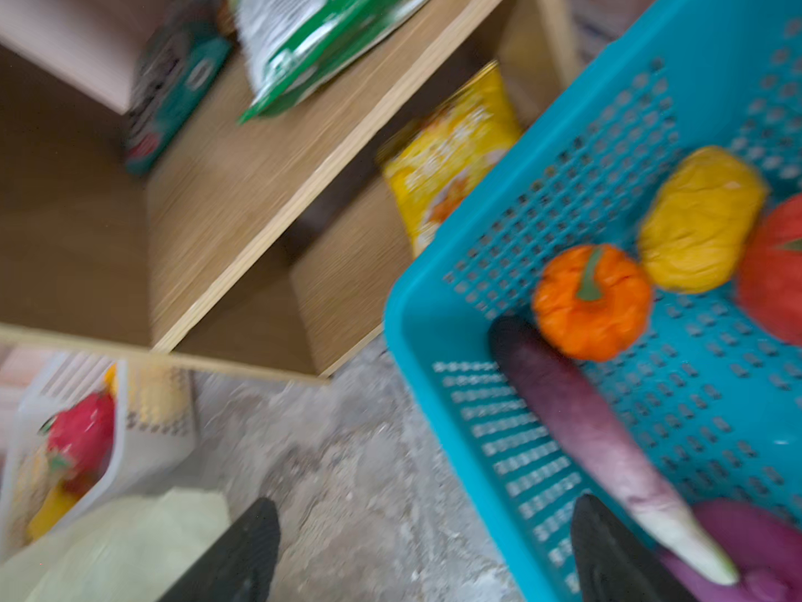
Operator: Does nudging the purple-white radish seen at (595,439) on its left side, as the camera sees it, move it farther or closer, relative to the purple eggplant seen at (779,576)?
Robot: closer
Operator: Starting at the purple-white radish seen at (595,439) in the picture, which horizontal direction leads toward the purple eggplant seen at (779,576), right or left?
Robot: right
